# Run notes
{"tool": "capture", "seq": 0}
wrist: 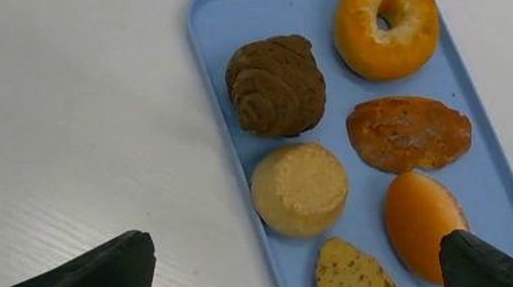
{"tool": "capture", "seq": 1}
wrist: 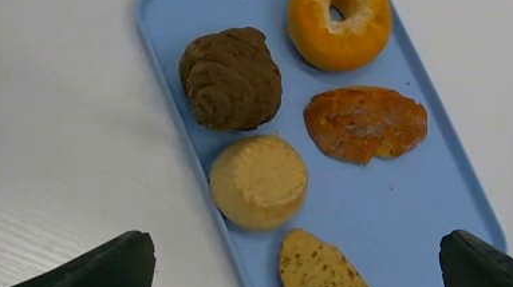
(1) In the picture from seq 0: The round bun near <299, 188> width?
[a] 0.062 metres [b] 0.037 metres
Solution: [a]
